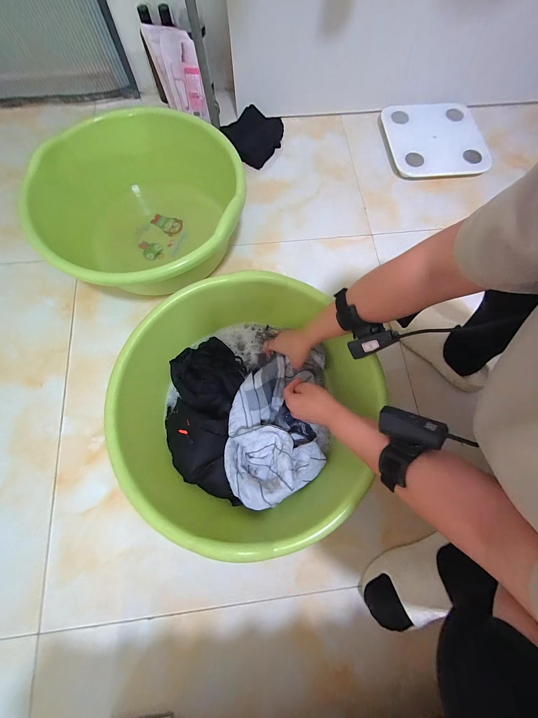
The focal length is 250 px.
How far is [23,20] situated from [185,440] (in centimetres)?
117.1

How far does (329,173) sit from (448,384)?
68.1 centimetres

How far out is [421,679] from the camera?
44.8cm

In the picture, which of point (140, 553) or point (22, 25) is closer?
point (140, 553)

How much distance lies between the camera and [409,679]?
17.57 inches

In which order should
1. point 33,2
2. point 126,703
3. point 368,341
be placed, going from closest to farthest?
1. point 368,341
2. point 126,703
3. point 33,2

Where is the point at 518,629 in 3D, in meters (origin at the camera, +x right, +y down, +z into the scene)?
(0.197, 0.213, 0.195)

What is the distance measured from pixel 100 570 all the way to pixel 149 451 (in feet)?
0.88

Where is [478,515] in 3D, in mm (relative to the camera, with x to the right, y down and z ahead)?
(205, 153, 242)

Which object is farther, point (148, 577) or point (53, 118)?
point (53, 118)

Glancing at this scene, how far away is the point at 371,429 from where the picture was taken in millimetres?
357

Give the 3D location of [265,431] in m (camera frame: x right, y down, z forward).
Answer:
(-0.006, 0.132, 0.455)

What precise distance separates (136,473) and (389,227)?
0.82 m

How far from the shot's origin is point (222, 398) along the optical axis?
0.49 meters

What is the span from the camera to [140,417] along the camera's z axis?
0.45m

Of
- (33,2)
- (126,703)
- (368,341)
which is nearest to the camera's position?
(368,341)

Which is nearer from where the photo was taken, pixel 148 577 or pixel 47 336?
pixel 148 577

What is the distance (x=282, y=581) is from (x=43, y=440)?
580 millimetres

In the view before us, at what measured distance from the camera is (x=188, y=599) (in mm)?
471

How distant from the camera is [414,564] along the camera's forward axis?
0.46m

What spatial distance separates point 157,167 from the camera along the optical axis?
2.055 ft

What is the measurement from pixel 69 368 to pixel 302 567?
0.66 m

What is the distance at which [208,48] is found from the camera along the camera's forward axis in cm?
67.7
